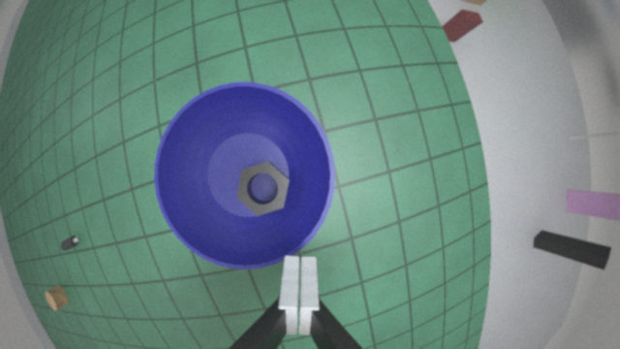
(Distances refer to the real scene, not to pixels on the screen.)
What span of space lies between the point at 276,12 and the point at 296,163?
140 mm

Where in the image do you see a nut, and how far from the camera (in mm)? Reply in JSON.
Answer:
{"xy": [250, 201], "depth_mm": 144}

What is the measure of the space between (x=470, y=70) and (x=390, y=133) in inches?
62.08

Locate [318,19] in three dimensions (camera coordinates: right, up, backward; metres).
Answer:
(0.007, 0.138, -0.168)

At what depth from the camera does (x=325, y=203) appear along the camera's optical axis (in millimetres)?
135

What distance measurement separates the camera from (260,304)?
0.557ft

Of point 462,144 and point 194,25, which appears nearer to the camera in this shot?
point 194,25

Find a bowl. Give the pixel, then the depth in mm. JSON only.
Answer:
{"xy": [215, 165], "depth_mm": 160}

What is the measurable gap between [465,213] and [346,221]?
12.9 centimetres

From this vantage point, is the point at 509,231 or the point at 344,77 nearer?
the point at 344,77

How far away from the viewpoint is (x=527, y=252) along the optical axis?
4.172 feet

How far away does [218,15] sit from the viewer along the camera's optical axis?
0.159 meters

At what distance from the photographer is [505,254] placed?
1229 mm

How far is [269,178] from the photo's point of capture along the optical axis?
0.164m

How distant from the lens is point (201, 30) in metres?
0.158

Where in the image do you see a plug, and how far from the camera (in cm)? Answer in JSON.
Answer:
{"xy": [70, 242], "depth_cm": 13.6}

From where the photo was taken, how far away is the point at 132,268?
157 mm

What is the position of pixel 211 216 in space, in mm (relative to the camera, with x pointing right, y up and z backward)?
(-73, -31, -153)

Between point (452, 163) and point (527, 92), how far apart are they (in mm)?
2204

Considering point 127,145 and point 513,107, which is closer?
point 127,145
